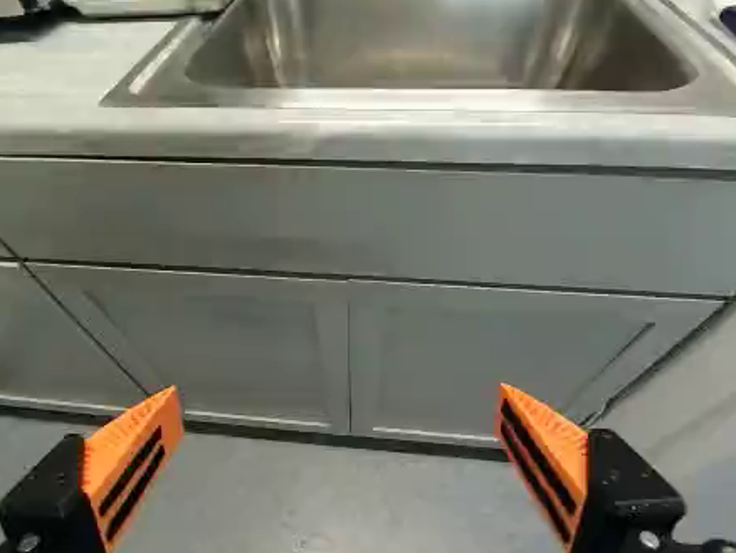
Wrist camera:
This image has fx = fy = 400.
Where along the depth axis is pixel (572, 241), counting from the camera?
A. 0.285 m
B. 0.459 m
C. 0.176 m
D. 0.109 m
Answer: B
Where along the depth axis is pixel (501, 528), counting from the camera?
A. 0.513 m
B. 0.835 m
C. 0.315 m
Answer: B
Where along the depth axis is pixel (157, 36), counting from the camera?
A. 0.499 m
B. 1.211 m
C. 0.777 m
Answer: A
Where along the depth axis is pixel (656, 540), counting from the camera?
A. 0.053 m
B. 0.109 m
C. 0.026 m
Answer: B
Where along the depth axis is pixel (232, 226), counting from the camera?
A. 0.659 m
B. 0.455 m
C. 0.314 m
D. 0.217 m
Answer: B
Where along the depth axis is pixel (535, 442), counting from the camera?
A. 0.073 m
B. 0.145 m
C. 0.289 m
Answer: B
